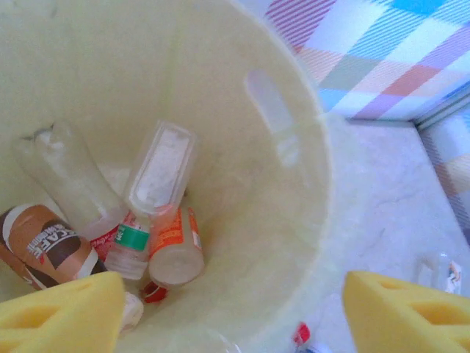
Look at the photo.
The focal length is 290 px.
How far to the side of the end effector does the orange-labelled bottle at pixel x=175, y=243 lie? 5.8 centimeters left
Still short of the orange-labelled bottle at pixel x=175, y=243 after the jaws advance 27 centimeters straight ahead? no
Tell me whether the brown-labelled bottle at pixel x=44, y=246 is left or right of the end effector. left
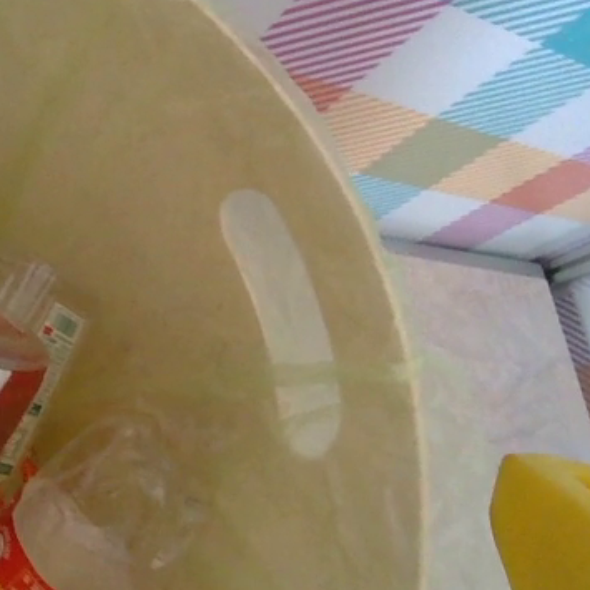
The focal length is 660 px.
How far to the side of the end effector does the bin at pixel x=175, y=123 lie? 0.9 centimeters left
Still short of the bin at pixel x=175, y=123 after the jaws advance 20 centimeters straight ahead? no
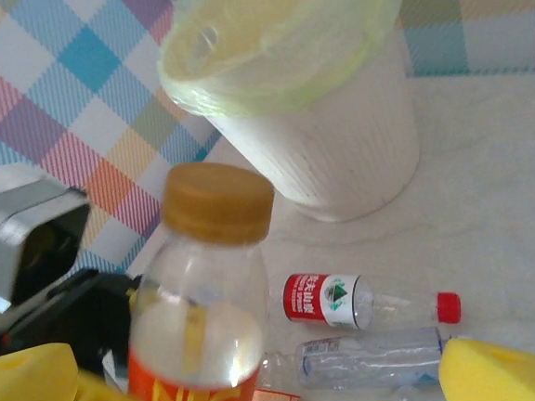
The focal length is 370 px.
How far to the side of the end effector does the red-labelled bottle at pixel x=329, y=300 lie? 8.7 centimeters right
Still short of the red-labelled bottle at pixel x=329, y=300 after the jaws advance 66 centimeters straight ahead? no
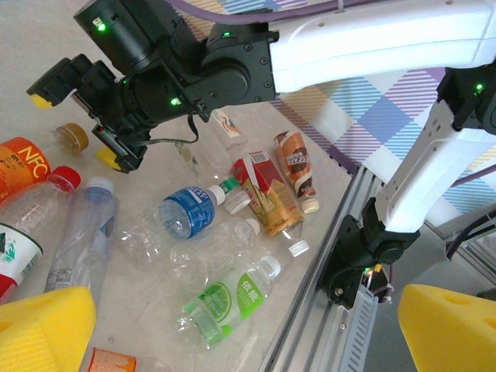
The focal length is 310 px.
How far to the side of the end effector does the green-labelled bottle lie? 1.3 centimeters left
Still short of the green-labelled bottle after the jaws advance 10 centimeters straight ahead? yes
